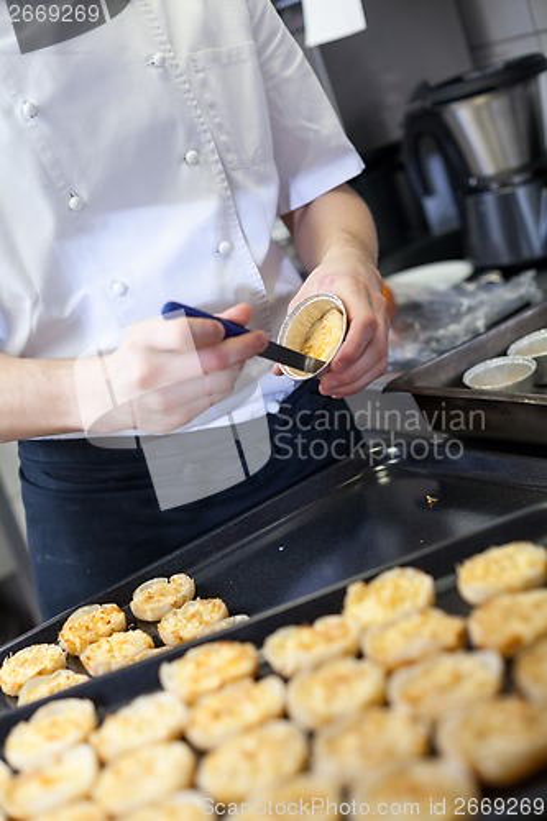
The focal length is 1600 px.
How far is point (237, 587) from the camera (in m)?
1.23
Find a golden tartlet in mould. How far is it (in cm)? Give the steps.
Position in the image: (368, 743)
Opposite edges: (312, 759), (426, 728)
Size in the image = √((426 - 312)² + (759 - 728)²) = 118 px
Actual size ≈ 7.0 cm
Distance = focal length · actual size / size in the image = 1600 · 7.0 / 118 = 94.9 cm
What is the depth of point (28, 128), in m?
1.25
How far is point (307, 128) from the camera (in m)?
1.41
